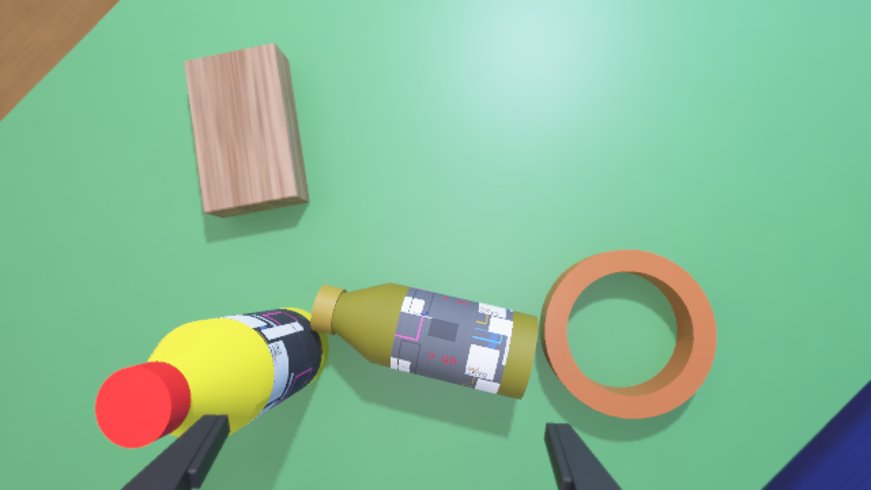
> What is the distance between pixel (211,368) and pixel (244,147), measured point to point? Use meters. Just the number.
0.166
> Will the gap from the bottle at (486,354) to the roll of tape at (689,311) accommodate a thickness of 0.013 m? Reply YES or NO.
NO
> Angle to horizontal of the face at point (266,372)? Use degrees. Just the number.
89
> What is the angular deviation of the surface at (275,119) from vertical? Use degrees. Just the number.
90
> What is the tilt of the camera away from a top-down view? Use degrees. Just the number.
6
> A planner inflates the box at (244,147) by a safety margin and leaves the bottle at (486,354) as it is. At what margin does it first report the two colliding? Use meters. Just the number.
0.061
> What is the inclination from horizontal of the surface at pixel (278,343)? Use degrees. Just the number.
90
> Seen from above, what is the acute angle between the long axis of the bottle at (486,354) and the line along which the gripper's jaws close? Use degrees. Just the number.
11
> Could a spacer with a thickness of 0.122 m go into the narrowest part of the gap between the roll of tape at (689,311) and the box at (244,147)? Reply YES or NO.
YES
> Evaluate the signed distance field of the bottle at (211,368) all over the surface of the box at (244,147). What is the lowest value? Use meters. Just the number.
0.070
